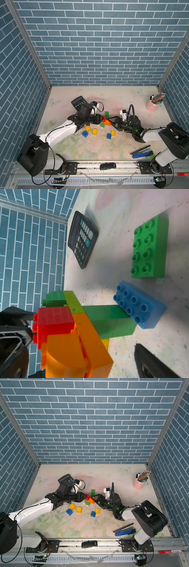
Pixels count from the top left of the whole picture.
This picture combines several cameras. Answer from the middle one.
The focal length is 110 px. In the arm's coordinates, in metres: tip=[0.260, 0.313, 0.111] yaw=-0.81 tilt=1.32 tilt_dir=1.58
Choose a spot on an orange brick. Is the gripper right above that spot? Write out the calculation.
Orange brick: pixel (73, 354)
Going straight down, the gripper lands at: (81, 349)
Error right in the image ≈ 0.009 m (measured in the arm's xy plane; from this camera angle, the point appears left of the landing spot)
Error up in the image ≈ 0.000 m
Image right, in the arm's axes = (cos(yaw), sin(yaw)) = (cos(-0.81), sin(-0.81)) = (0.689, -0.724)
Image up, in the arm's axes = (-sin(yaw), cos(yaw)) = (0.724, 0.689)
Move = error right * image right + error up * image up = 0.009 * (0.689, -0.724) + 0.000 * (0.724, 0.689) = (0.006, -0.007) m
Goal = tip + move = (0.260, 0.313) + (0.006, -0.007) = (0.266, 0.306) m
Distance to move = sqrt(0.006^2 + (-0.007)^2) = 0.009 m
Lined up (within 0.02 m)? 0.009 < 0.02, so yes
